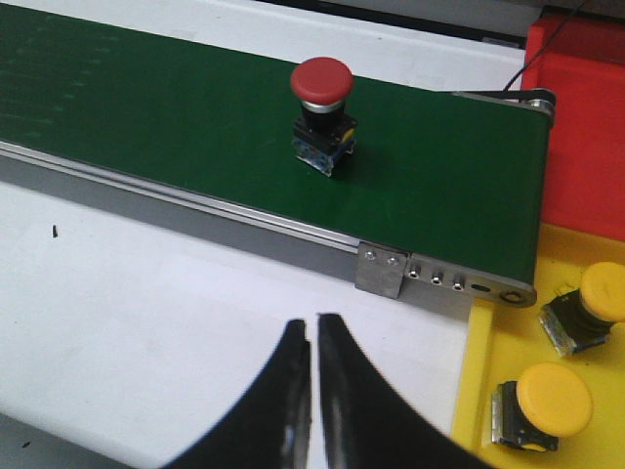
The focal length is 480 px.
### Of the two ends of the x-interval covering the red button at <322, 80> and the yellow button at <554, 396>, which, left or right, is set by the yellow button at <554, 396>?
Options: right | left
right

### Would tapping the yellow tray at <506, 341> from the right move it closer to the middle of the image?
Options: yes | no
yes

